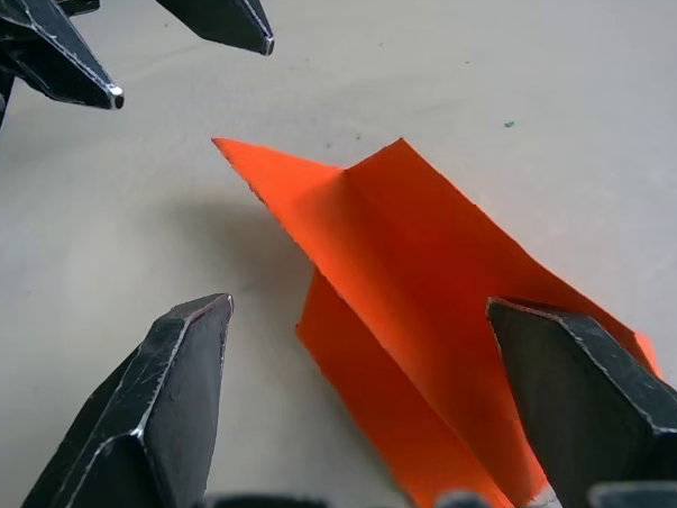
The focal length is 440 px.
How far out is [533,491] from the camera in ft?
0.282

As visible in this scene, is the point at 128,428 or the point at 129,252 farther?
the point at 129,252

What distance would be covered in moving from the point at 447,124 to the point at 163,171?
132 millimetres

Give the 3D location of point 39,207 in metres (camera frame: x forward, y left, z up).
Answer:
(0.194, 0.134, 0.021)

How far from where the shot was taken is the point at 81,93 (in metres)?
0.093

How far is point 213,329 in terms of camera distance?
9.2cm

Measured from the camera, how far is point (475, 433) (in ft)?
0.303

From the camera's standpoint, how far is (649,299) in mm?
134

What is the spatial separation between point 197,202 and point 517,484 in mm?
154

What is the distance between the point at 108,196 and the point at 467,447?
0.583ft

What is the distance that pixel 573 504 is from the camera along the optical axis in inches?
2.77

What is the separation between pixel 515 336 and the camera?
90mm

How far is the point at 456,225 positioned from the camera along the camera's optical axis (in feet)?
0.372

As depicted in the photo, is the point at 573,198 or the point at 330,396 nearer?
the point at 330,396

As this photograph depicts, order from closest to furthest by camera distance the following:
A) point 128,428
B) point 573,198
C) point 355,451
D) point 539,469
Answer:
point 128,428, point 539,469, point 355,451, point 573,198

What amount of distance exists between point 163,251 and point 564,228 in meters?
0.150

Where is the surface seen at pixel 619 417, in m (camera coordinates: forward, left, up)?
(0.062, -0.040, -0.023)

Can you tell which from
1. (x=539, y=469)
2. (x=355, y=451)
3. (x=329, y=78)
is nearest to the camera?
(x=539, y=469)

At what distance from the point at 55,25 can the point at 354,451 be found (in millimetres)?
121

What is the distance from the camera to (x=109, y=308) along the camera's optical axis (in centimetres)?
15.8

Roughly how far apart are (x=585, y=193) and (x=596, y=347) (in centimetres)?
11.5

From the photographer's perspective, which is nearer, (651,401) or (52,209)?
(651,401)

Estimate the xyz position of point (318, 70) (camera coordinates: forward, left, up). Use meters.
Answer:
(0.239, 0.011, 0.100)
